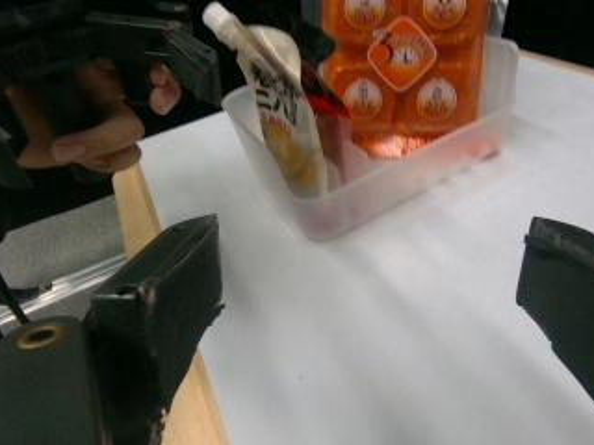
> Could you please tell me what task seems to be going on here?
Handling packaged food items with grippers
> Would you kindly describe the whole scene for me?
A translucent plastic bin on a white tabletop holds a white spouted pouch with Japanese writing, a dark and red package, and a large orange multi-part package. Dark gripper fingers reach in from the left and right edges of the photo. At the upper left, a hand is holding another dark device near the pouch.
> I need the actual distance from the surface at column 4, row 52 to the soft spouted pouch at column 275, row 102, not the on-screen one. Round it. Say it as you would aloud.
Six inches.
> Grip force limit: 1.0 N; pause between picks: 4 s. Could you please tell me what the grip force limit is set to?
1.0 N
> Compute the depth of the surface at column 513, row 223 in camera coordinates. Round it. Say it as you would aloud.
Twelve inches.
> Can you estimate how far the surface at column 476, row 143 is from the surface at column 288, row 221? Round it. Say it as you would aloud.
Seven inches.
